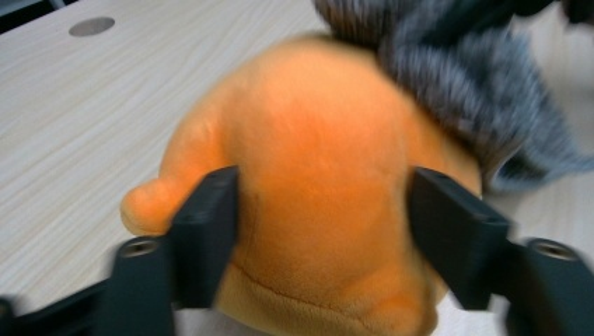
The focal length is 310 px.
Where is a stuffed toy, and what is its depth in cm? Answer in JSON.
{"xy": [320, 116], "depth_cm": 8.7}
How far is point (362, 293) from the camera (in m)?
0.083
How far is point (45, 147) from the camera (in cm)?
22.2
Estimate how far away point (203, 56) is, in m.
0.295
